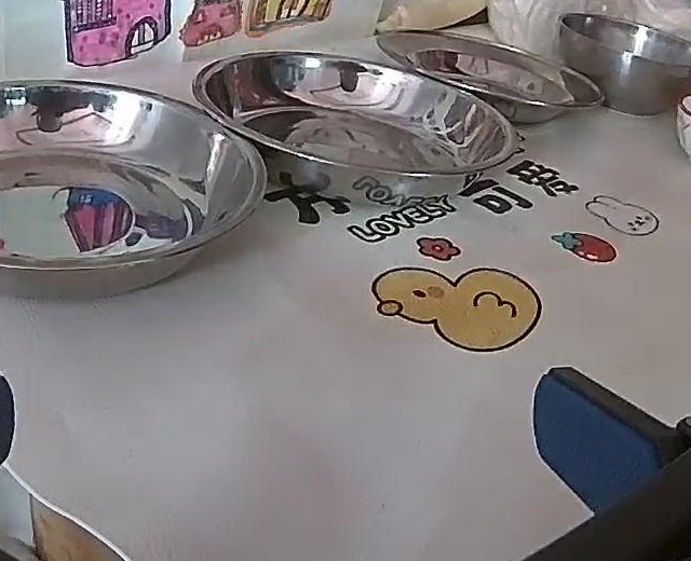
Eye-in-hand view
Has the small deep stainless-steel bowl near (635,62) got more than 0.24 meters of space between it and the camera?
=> Yes.
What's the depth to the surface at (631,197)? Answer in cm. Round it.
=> 44 centimeters.
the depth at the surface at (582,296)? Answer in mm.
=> 338 millimeters.
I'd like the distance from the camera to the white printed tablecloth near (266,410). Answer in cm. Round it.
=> 25 centimeters.
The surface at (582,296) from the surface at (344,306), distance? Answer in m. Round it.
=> 0.11 meters.
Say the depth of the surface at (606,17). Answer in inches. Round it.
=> 24 inches.
